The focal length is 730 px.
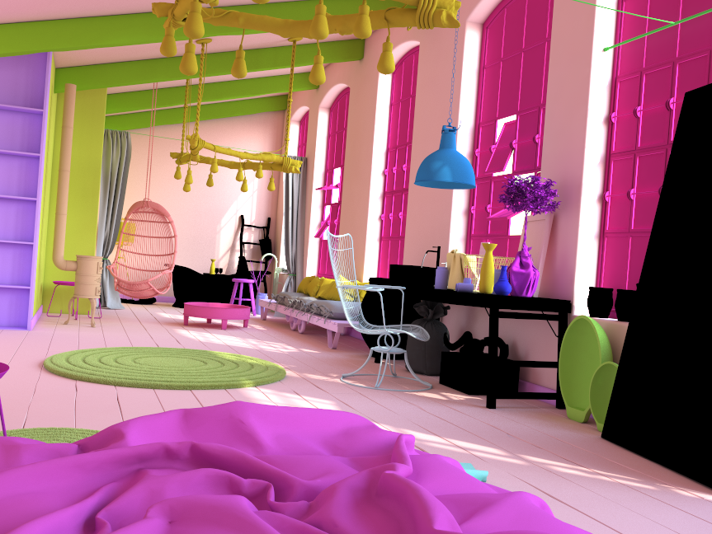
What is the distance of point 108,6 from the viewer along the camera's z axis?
22.4ft

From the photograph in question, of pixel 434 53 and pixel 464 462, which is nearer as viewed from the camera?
pixel 464 462

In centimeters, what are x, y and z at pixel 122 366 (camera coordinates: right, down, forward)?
(-178, 76, 552)

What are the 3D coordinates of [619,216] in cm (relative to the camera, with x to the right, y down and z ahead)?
(195, -38, 546)

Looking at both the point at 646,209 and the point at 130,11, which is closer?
the point at 646,209

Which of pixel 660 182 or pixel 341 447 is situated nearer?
pixel 341 447

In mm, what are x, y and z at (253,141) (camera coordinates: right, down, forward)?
(-1960, -2409, 13964)

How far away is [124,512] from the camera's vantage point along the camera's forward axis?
5.24 feet

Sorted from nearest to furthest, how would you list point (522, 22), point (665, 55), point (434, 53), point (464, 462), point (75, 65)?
point (464, 462), point (665, 55), point (522, 22), point (434, 53), point (75, 65)

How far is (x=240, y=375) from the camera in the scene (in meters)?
5.55

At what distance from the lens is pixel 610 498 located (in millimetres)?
3306

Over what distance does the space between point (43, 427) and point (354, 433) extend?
2.07m

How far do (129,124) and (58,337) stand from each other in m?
6.63

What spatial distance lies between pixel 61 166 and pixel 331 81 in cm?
468

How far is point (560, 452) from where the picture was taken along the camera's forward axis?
4112mm

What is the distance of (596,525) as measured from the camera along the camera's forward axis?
291 cm

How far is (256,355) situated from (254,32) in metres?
3.40

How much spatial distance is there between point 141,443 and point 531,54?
5.70 meters

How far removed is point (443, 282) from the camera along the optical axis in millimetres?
6441

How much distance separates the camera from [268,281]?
14.1m

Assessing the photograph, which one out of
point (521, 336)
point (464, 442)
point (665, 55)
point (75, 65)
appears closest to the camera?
point (464, 442)

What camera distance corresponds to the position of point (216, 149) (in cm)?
887

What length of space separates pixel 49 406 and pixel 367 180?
20.3 feet
